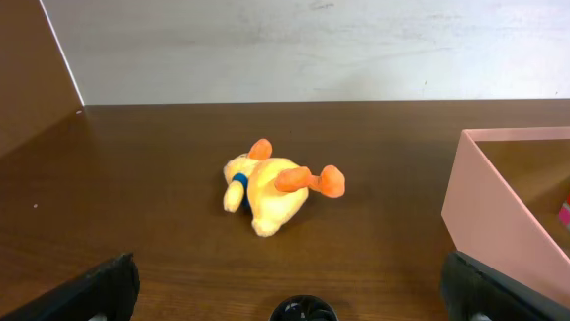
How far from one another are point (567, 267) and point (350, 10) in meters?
0.470

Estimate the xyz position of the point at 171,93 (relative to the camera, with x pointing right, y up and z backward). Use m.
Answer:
(-0.229, 0.135, -0.651)

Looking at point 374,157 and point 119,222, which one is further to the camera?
point 374,157

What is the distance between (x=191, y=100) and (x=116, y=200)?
30.1 cm

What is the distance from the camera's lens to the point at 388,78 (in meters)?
0.572

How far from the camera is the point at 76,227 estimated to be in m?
0.369

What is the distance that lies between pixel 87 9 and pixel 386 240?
2.101 feet

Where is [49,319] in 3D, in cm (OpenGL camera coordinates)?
(-4.6, -3.1, -6.4)

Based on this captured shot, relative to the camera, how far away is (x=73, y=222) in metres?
0.377

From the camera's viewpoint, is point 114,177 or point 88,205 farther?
point 114,177

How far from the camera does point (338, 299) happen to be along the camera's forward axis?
267mm

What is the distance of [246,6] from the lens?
21.27 inches

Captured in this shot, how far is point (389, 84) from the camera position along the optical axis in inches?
22.74

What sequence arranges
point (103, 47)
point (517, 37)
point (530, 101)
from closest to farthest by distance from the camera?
point (517, 37), point (530, 101), point (103, 47)

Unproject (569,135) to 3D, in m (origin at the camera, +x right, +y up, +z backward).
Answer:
(0.249, 0.022, -0.272)

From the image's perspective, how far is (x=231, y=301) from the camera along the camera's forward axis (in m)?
0.273

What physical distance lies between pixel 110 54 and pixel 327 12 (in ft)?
1.388

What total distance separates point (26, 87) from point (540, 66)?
89.0 centimetres

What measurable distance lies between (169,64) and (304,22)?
10.63 inches

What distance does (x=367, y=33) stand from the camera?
53.5cm

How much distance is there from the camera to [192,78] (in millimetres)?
626

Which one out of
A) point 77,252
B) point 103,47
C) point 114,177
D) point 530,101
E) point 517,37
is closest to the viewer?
point 77,252
